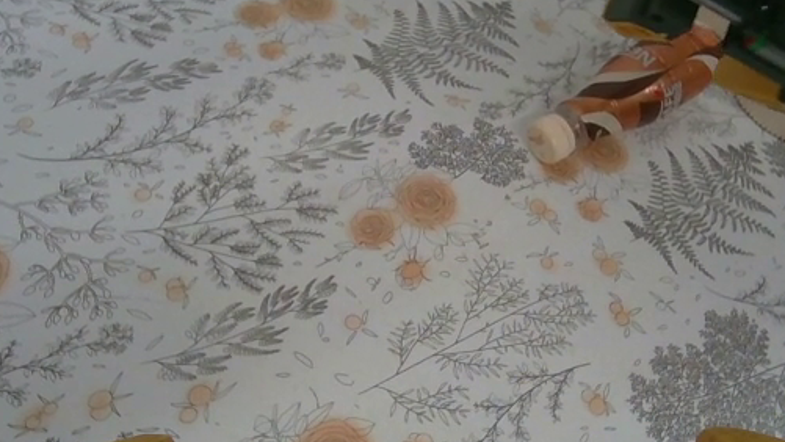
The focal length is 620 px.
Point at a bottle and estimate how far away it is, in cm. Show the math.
Location: (657, 76)
Edges: (606, 62), (641, 124)
Size in the image = sqrt((641 - 606)^2 + (124 - 62)^2) = 71 px
Real size ≈ 5.1 cm
Distance from the camera = focal length * real size / size in the image = 620 * 5.1 / 71 = 44.5 cm
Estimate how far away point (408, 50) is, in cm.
47.3
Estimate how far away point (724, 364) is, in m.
0.389
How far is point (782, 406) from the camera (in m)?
0.382
